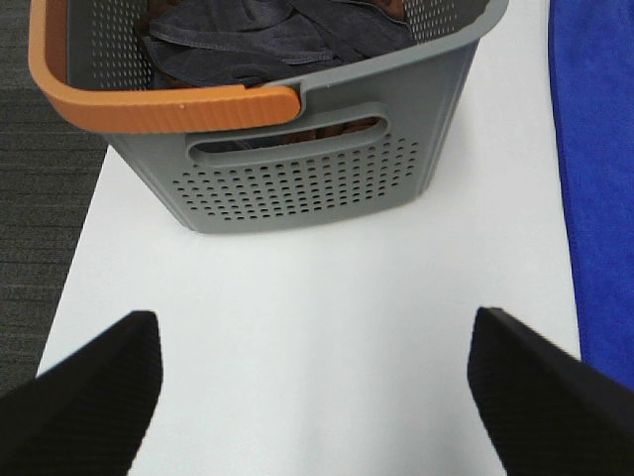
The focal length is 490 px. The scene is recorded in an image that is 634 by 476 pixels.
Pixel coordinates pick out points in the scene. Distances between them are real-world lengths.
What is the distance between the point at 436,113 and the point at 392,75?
0.201 ft

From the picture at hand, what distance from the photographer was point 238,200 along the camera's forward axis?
36.1 centimetres

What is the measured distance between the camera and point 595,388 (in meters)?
0.082

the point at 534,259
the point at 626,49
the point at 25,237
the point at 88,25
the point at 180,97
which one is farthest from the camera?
the point at 25,237

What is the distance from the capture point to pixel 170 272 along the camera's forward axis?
41.4 cm

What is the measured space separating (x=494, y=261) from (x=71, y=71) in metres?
0.329

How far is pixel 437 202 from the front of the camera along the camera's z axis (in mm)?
423

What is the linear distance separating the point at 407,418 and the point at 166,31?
1.222ft

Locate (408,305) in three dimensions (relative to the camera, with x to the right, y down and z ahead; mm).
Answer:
(74, 70, 383)

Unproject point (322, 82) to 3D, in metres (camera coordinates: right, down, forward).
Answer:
(0.004, -0.067, 0.244)

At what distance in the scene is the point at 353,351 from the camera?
1.215 feet

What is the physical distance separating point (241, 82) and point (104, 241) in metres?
0.185

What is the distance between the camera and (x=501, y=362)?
10.5cm

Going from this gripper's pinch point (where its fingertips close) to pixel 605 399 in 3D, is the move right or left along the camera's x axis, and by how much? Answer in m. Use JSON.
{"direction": "right", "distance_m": 0.047}

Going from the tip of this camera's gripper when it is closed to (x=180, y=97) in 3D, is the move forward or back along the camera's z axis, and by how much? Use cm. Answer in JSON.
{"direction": "forward", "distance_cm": 12.5}

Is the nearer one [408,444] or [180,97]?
[180,97]

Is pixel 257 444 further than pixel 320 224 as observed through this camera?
No

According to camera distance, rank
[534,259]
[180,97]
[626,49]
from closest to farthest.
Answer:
[180,97] < [534,259] < [626,49]

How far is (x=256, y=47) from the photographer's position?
44.7 cm

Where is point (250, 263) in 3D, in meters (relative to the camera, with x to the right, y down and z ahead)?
(-0.054, 0.040, 0.412)

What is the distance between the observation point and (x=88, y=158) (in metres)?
1.393

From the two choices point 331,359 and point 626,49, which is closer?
point 331,359

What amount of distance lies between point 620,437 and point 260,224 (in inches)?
13.64

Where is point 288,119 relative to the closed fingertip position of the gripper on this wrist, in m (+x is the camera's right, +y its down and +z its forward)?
(-0.014, -0.083, 0.139)

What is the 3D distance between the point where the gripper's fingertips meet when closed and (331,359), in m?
0.260

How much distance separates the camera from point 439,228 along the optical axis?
41.2 centimetres

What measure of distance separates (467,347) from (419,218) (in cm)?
11.1
